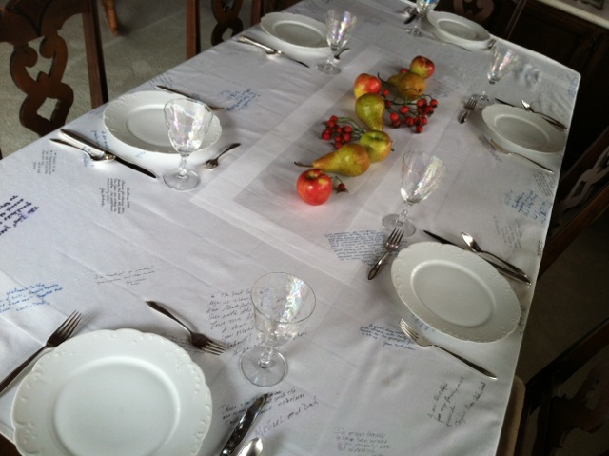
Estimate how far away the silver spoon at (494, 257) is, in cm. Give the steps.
Opposite edges: (461, 235), (529, 282)
Actual size across the view ≈ 14.4 cm
Size in the image = √((529 − 461)² + (282 − 235)²) = 83 px
Focal length ≈ 520 px
Distance from the camera = focal length × actual size ÷ size in the image = 520 × 14.4 ÷ 83 = 90.2 cm
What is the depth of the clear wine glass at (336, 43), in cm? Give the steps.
Opposite edges: (344, 10), (324, 73)
Actual size across the view ≈ 16.1 cm
Size in the image = √((344 − 324)² + (73 − 10)²) = 66 px
Distance from the camera = focal length × actual size ÷ size in the image = 520 × 16.1 ÷ 66 = 126.8 cm
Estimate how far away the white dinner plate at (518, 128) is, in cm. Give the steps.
Opposite edges: (481, 115), (565, 143)
Actual size across the view ≈ 21.8 cm
Size in the image = √((565 − 481)² + (143 − 115)²) = 89 px
Distance from the camera = focal length × actual size ÷ size in the image = 520 × 21.8 ÷ 89 = 127.4 cm
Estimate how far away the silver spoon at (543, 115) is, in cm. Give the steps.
Opposite edges: (521, 103), (567, 130)
Actual size across the view ≈ 13.8 cm
Size in the image = √((567 − 521)² + (130 − 103)²) = 53 px
Distance from the camera = focal length × actual size ÷ size in the image = 520 × 13.8 ÷ 53 = 135.4 cm
